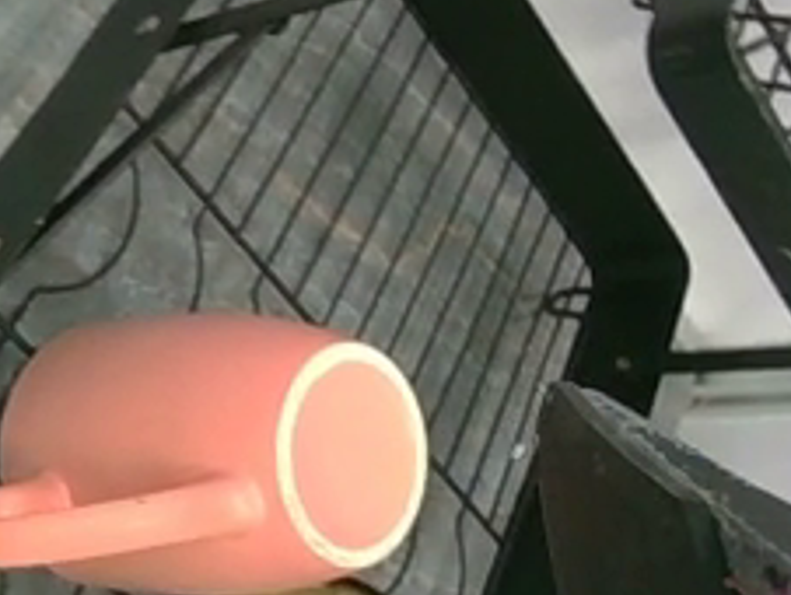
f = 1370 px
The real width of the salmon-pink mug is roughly 7.5 cm.
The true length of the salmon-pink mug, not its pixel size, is 12.0 cm.
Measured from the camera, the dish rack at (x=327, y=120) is 55.7 cm away.
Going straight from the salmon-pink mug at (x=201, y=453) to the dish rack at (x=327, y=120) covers 23.9 cm.
